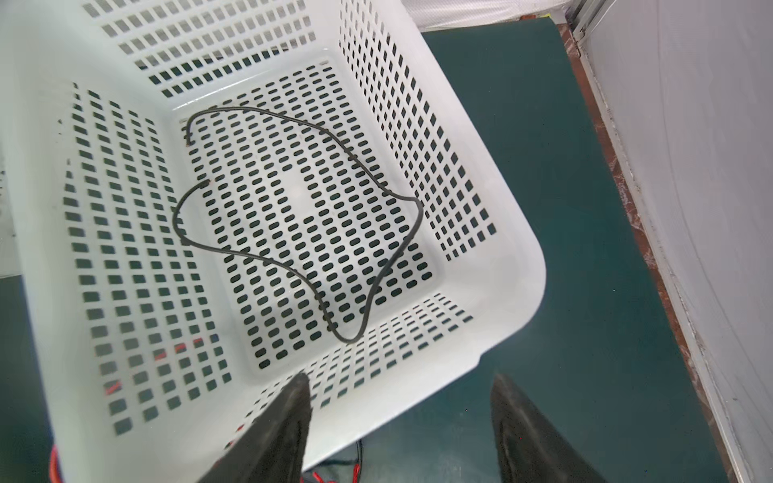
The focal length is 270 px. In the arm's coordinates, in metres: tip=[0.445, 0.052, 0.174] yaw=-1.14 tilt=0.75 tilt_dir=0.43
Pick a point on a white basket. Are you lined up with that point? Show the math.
White basket: at (175, 333)
Where the gripper would land if lowered straight down: (396, 361)
Error right in the picture ≈ -0.157 m
Error up in the picture ≈ 0.011 m
Picture right, in the arm's axes = (cos(yaw), sin(yaw)) = (cos(-1.14), sin(-1.14)) = (0.418, -0.909)
Picture up, in the arm's axes = (-sin(yaw), cos(yaw)) = (0.909, 0.418)
Move = error right × picture right + error up × picture up = -0.157 × (0.418, -0.909) + 0.011 × (0.909, 0.418) = (-0.056, 0.147) m
Target = tip + move = (0.445, 0.052) + (-0.056, 0.147) = (0.389, 0.199) m
Length of the move = √((-0.056)² + 0.147²) = 0.157 m
Lined up (within 0.02 m)? 0.157 ≥ 0.02, so no
